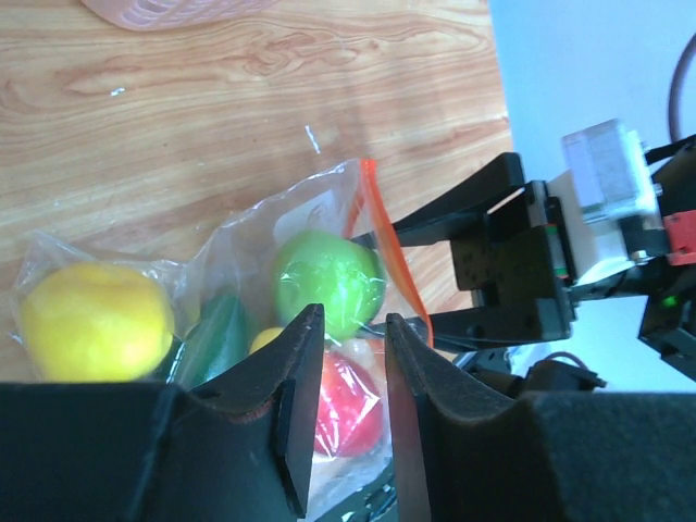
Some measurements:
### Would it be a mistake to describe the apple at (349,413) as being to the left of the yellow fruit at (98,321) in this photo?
Yes.

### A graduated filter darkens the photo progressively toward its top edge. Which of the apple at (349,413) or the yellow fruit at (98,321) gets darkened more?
The yellow fruit.

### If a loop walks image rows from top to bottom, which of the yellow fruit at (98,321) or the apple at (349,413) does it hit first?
The yellow fruit.

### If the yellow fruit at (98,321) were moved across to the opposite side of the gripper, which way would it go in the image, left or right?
Right.

